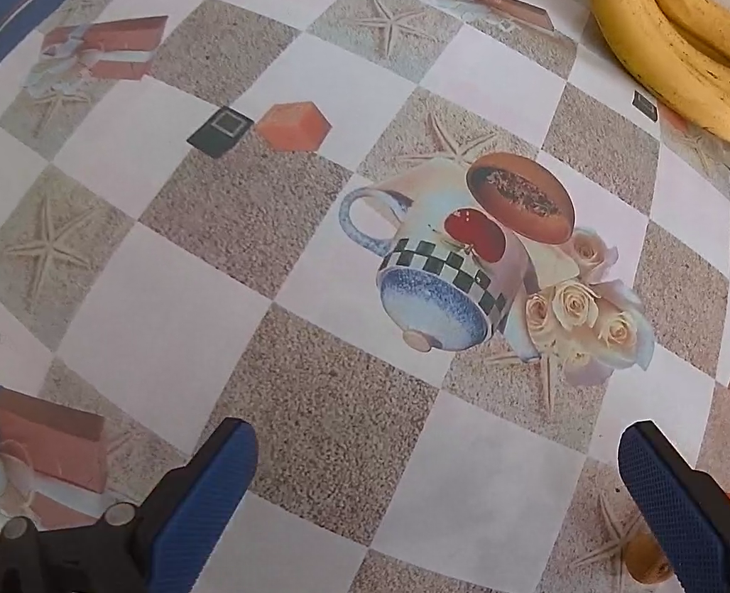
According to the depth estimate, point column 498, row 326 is 15.9 cm from the camera.
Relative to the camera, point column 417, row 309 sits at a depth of 15.8 cm.
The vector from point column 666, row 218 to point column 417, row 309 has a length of 14.6 cm.
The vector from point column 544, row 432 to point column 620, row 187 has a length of 12.9 cm.
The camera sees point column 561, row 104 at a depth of 19.9 cm.
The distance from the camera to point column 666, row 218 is 18.6 cm.
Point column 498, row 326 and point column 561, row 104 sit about 13.2 cm from each other.
